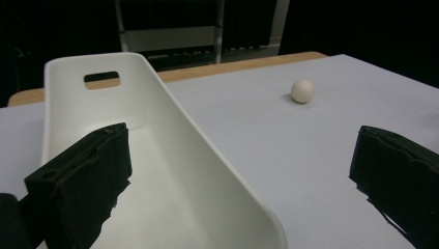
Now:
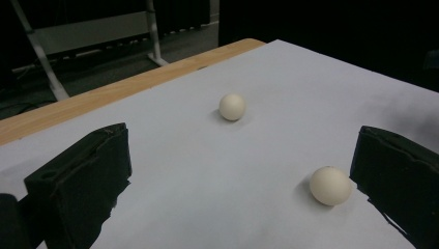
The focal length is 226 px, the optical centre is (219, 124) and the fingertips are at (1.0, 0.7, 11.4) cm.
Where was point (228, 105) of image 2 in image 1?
[300, 88]
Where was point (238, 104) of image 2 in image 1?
[309, 88]
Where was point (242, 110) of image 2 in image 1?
[311, 95]
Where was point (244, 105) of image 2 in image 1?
[313, 91]
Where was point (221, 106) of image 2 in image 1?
[293, 88]
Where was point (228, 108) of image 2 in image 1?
[299, 90]
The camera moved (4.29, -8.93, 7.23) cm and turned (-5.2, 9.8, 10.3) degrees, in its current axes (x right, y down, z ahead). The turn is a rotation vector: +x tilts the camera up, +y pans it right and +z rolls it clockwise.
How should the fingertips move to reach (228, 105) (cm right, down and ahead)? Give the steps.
In image 1: (300, 88)
Lens distortion: small
Without the rotation = (300, 88) rotated by (5.2, -9.8, -10.3) degrees = (251, 58)
Disparity in y = 58 − 105 = -47 px
Pixels from centre = 58 − 124 = -66 px
Depth = (focal length × move down − pixels from centre × move ahead) ÷ disparity = (226 × (-8.93) − (-66) × 7.23) ÷ (-47) = (-2018.18 − (-477.18)) ÷ (-47) = -1541 ÷ (-47) = 32.8 cm
Right of the camera = (x − centre x) × depth ÷ focal length = (228 − 219) × 32.8 ÷ 226 = 1.3 cm
Down from the camera = (y − centre y) × depth ÷ focal length = (105 − 124) × 32.8 ÷ 226 = -2.8 cm
From the fingertips = (right, down, depth) − fingertips = (1.3, -2.8, 32.8) − (1.0, 0.7, 11.4) = (0.3, -3.5, 21.4) cm
Would the fingertips close on that exact spot? no
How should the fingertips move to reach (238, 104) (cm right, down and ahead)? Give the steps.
In image 1: (309, 88)
Lens distortion: small
Without the rotation = (309, 88) rotated by (5.2, -9.8, -10.3) degrees = (259, 57)
Disparity in y = 57 − 104 = -47 px
Pixels from centre = 57 − 124 = -67 px
Depth = (focal length × move down − pixels from centre × move ahead) ÷ disparity = (226 × (-8.93) − (-67) × 7.23) ÷ (-47) = (-2018.18 − (-484.41)) ÷ (-47) = -1533.77 ÷ (-47) = 32.6 cm
Right of the camera = (x − centre x) × depth ÷ focal length = (238 − 219) × 32.6 ÷ 226 = 2.7 cm
Down from the camera = (y − centre y) × depth ÷ focal length = (104 − 124) × 32.6 ÷ 226 = -2.9 cm
From the fingertips = (right, down, depth) − fingertips = (2.7, -2.9, 32.6) − (1.0, 0.7, 11.4) = (1.7, -3.6, 21.2) cm
Would the fingertips close on that exact spot? no
